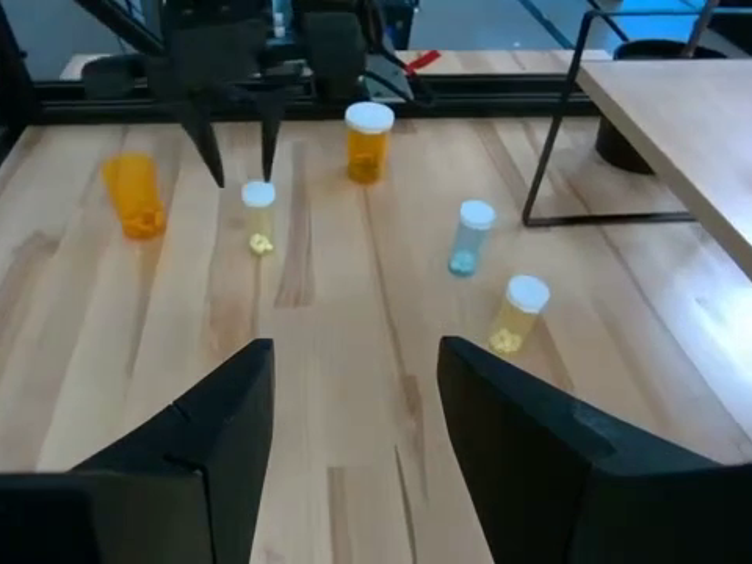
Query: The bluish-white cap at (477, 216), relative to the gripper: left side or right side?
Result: That's right.
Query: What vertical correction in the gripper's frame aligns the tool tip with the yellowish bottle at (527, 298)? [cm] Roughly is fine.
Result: Go 7 cm down.
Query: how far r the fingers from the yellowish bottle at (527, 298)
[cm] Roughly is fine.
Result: Close to 25 cm.
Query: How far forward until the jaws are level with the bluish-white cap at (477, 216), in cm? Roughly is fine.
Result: Around 28 cm forward.
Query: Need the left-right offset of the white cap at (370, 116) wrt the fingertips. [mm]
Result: That's 36 mm right.
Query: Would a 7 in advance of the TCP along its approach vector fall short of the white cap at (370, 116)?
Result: yes
